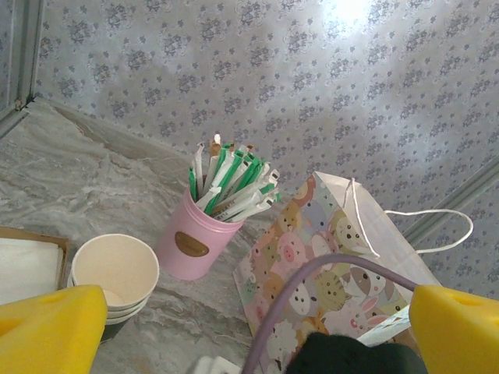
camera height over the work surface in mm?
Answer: 445
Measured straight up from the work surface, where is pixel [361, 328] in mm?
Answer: 204
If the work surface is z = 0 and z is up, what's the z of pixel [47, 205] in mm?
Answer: 0
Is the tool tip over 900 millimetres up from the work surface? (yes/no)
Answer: no
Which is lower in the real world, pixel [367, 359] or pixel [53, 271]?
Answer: pixel [53, 271]
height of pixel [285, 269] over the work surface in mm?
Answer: 134
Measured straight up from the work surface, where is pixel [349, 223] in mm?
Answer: 267
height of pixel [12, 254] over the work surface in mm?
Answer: 31
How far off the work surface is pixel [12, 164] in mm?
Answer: 0
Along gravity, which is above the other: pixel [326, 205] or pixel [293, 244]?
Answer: pixel [326, 205]
